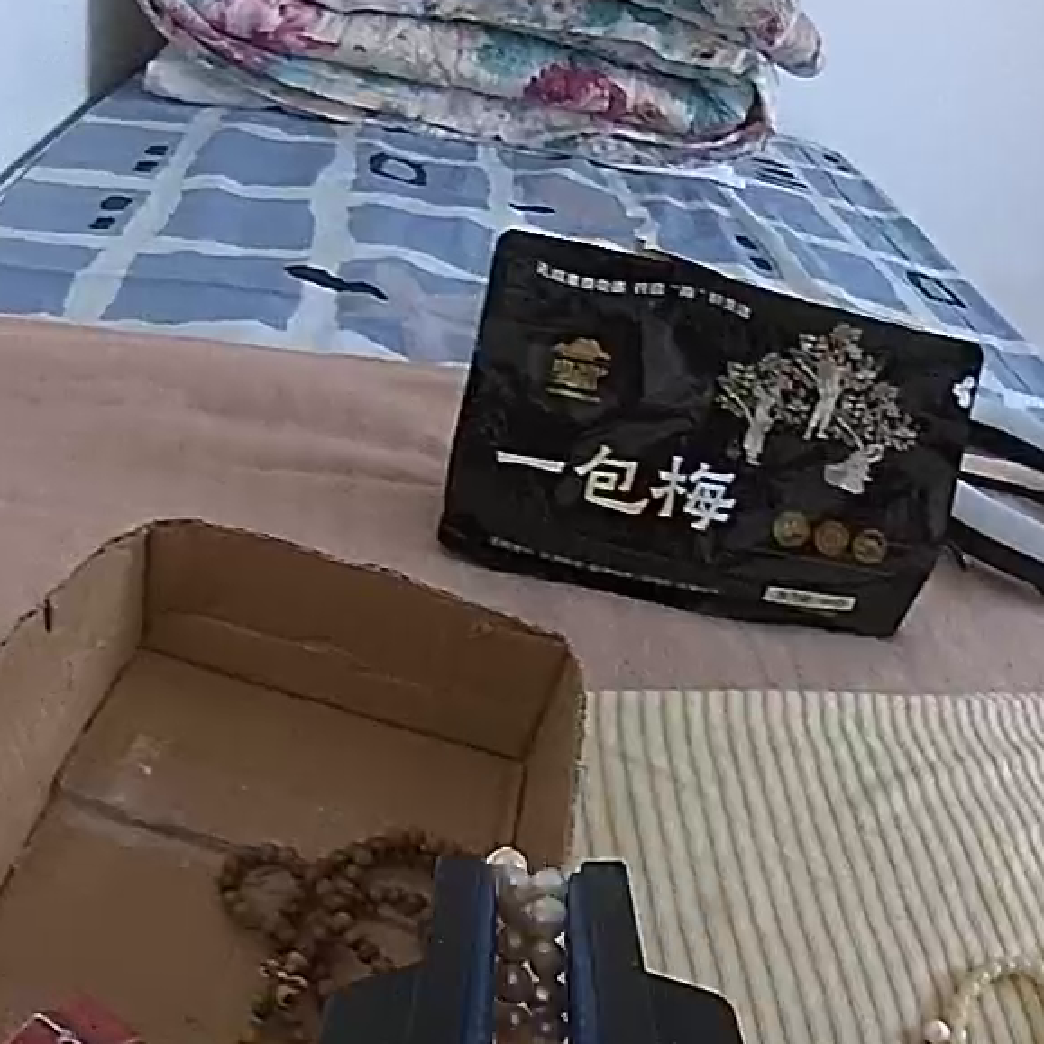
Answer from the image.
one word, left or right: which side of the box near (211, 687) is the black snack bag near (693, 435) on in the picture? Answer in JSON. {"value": "right"}
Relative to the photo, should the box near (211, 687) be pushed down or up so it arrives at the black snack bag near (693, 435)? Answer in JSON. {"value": "up"}
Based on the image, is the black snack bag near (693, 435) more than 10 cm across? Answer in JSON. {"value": true}
